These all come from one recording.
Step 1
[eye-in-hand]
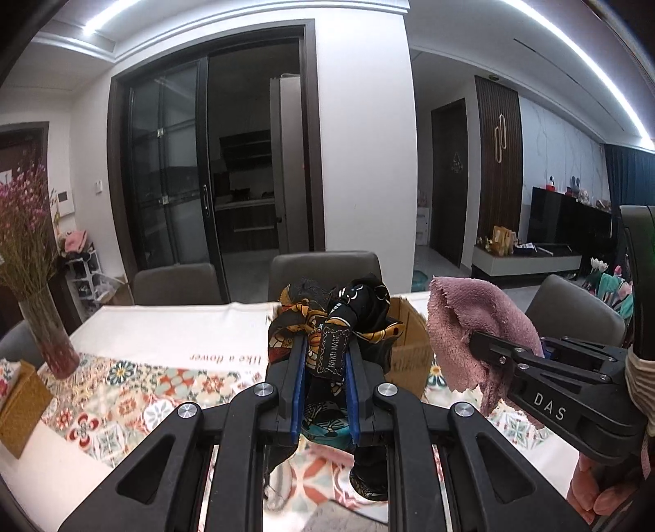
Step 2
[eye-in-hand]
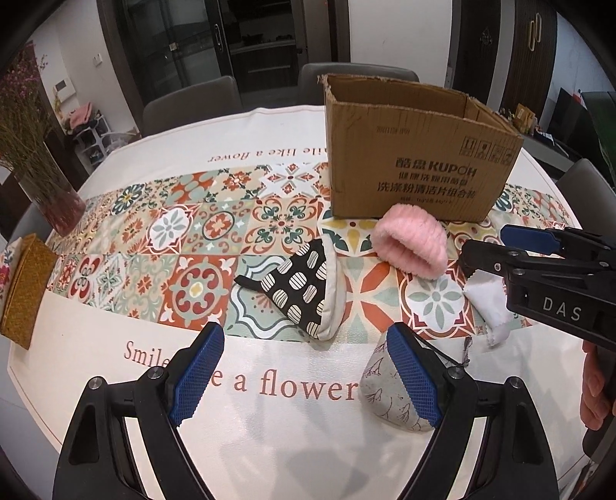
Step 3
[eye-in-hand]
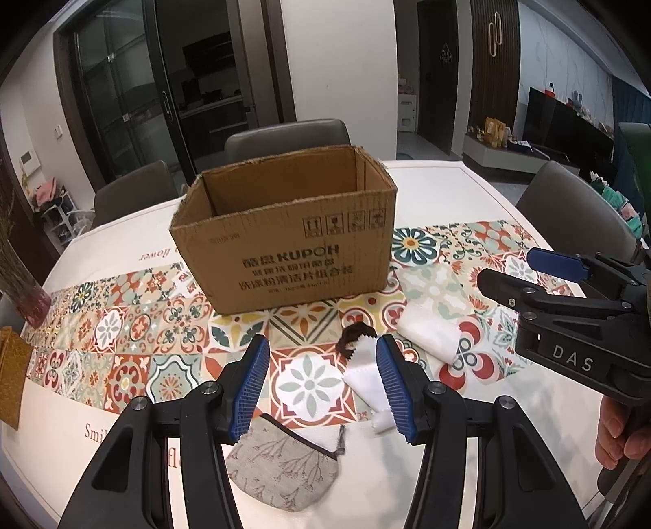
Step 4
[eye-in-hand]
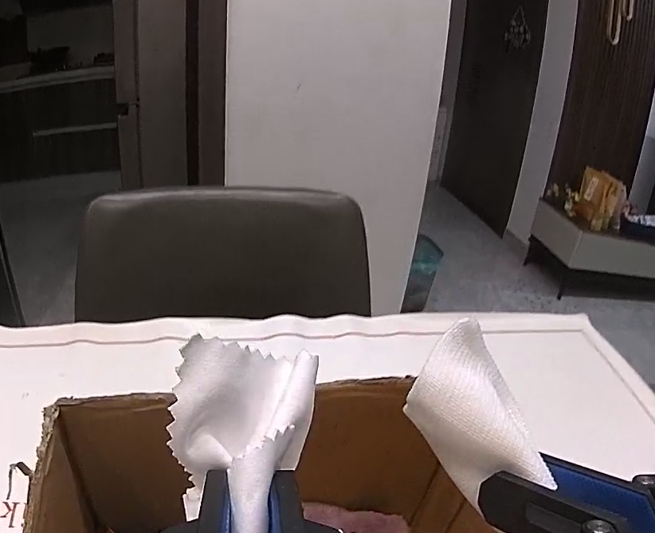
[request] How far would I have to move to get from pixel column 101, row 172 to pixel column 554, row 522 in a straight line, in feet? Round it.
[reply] 11 ft.
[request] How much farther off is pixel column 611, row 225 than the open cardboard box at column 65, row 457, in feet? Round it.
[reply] 7 ft.
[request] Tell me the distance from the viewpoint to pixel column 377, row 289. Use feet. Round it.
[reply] 5 ft.
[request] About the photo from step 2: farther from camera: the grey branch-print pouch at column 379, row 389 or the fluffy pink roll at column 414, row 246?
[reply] The fluffy pink roll.
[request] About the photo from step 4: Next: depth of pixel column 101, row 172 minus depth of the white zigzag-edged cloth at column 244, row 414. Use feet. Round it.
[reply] 10 ft.
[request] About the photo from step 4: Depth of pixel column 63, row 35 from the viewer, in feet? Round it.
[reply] 9 ft.
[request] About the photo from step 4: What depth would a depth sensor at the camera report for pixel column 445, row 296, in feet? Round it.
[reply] 7 ft.
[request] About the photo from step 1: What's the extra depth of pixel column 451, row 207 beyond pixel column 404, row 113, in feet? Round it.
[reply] 5 ft.
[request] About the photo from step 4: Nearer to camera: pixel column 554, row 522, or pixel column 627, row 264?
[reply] Pixel column 554, row 522.
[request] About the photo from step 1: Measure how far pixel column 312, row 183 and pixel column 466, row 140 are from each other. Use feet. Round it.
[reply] 7 ft.
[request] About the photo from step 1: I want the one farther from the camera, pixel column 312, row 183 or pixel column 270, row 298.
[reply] Pixel column 312, row 183.
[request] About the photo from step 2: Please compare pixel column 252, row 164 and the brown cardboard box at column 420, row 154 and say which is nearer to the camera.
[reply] The brown cardboard box at column 420, row 154.
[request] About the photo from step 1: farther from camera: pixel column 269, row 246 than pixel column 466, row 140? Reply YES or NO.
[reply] YES.
